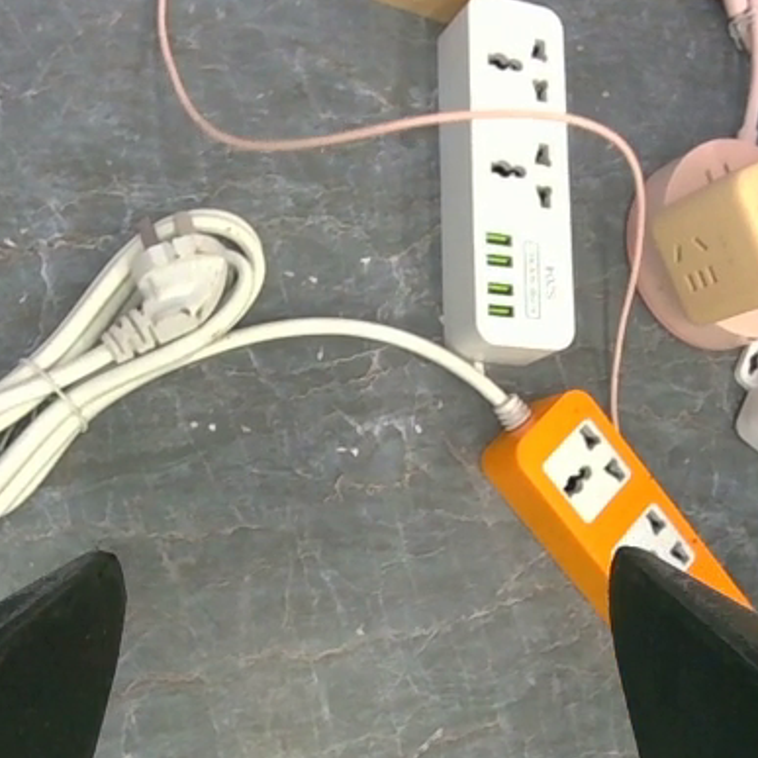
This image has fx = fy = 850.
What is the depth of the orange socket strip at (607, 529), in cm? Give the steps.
Actual span ~ 5.6 cm
Endpoints: (560, 567), (661, 489)
Span in pixels = sqrt((661 - 560)**2 + (567 - 489)**2) = 128 px
Depth = focal length * actual span / span in pixels = 850 * 5.6 / 128 = 37.2 cm
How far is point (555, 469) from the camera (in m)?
0.36
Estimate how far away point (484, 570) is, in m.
0.38
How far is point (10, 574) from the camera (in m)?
0.31
